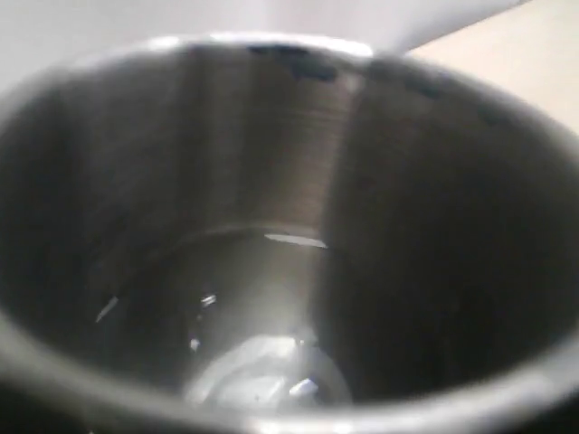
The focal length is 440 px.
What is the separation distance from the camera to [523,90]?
0.38 metres

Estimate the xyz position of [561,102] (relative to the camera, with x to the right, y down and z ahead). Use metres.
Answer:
(0.221, -0.076, 0.364)

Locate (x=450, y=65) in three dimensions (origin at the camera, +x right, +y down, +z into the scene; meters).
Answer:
(0.152, -0.123, 0.418)

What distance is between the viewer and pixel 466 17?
530 mm

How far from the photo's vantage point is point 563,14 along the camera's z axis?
568 millimetres

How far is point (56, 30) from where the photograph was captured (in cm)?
20.0

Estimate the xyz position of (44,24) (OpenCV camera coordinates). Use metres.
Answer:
(-0.106, -0.075, 0.196)

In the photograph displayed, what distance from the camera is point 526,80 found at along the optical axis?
0.40 metres

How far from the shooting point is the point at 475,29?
19.93 inches

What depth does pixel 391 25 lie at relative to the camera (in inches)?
16.36

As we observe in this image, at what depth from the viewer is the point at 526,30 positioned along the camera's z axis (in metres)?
0.51

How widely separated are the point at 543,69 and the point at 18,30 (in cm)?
42.5

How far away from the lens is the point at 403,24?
0.43 meters
